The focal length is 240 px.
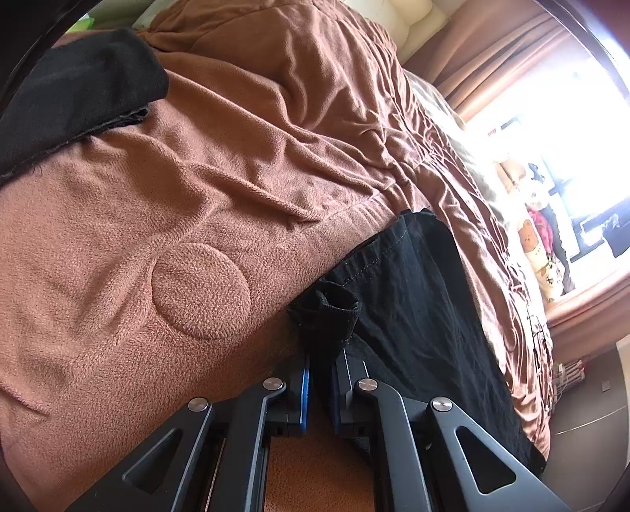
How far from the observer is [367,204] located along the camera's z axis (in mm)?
247

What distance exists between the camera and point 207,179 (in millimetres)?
128

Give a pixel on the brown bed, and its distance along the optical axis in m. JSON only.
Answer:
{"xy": [188, 188], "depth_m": 0.118}

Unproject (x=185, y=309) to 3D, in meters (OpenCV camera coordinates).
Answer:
(-0.063, 0.018, 0.103)

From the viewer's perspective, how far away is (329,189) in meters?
0.21

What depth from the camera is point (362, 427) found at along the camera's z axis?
6.2 centimetres

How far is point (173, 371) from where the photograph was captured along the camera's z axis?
0.290 feet

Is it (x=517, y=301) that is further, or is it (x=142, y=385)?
(x=517, y=301)

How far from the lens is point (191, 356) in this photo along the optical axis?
97 millimetres

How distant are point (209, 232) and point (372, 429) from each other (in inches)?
4.93

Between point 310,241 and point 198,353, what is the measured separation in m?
0.11

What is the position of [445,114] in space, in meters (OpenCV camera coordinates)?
(0.509, -0.624, 0.706)

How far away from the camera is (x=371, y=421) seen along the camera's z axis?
6.2cm

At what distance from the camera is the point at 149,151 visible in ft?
0.37

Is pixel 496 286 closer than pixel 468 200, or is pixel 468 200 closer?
pixel 496 286

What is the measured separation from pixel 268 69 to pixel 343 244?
213 mm

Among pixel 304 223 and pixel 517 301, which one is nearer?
pixel 304 223

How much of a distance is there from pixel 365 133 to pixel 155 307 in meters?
0.30
